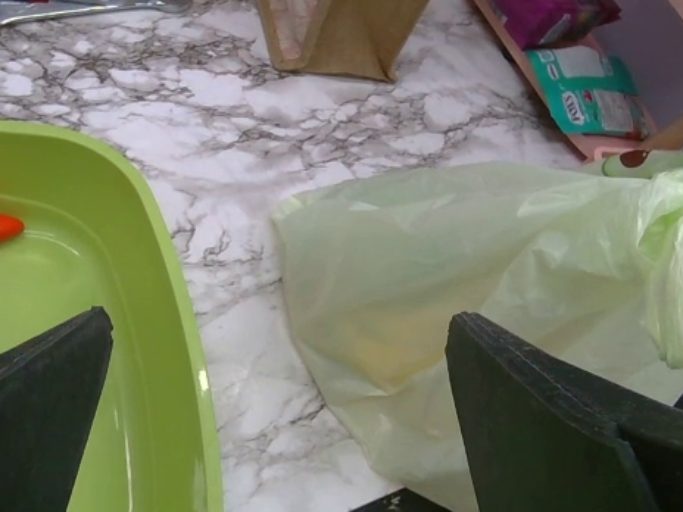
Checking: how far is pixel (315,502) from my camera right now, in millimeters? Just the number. 377
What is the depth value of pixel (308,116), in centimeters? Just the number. 53.8
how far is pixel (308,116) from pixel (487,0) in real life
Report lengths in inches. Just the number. 13.5
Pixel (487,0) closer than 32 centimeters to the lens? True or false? false
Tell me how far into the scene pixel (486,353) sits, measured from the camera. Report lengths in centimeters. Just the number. 12.0
